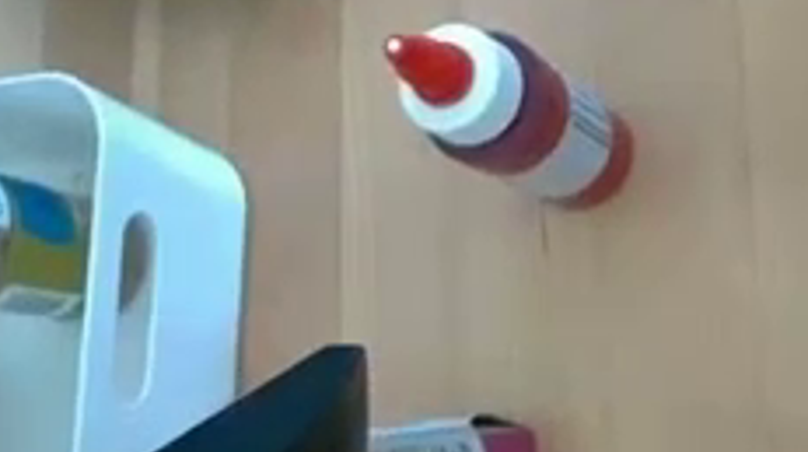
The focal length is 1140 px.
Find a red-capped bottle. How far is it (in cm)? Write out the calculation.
Pixel: (512, 120)
Edges: (478, 166), (534, 53)
Span in the image = sqrt((534 - 478)^2 + (166 - 53)^2) = 126 px
Real span: about 3.1 cm
Distance from the camera = focal length * real span / span in the image = 1140 * 3.1 / 126 = 28.0 cm
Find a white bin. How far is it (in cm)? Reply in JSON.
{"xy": [92, 383], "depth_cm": 32.5}
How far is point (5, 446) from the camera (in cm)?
42.6
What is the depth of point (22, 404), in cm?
42.6
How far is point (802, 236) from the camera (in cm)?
32.7
